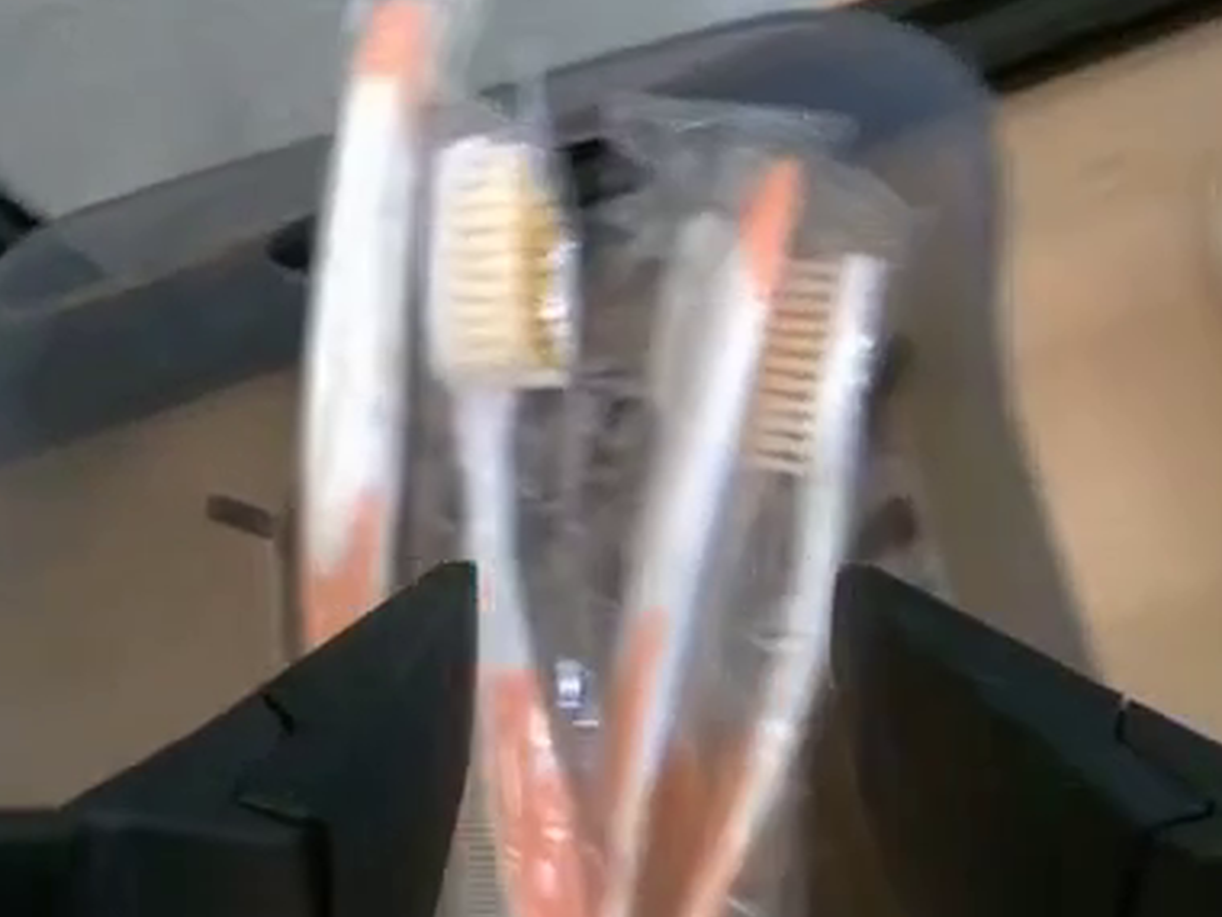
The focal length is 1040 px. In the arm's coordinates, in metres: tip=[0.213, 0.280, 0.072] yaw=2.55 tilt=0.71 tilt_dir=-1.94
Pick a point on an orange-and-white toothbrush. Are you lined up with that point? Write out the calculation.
Orange-and-white toothbrush: pixel (500, 278)
Spot straight below the gripper: (670, 638)
Error right in the image ≈ -0.017 m
Error up in the image ≈ 0.039 m
Image right, in the arm's axes = (cos(yaw), sin(yaw)) = (cos(2.55), sin(2.55)) = (-0.830, 0.558)
Image up, in the arm's axes = (-sin(yaw), cos(yaw)) = (-0.558, -0.830)
Move = error right × image right + error up × image up = -0.017 × (-0.830, 0.558) + 0.039 × (-0.558, -0.830) = (-0.008, -0.042) m
Target = tip + move = (0.213, 0.280) + (-0.008, -0.042) = (0.205, 0.238) m
Distance to move = √((-0.008)² + (-0.042)²) = 0.043 m
Lined up (within 0.02 m)? 0.043 ≥ 0.02, so no
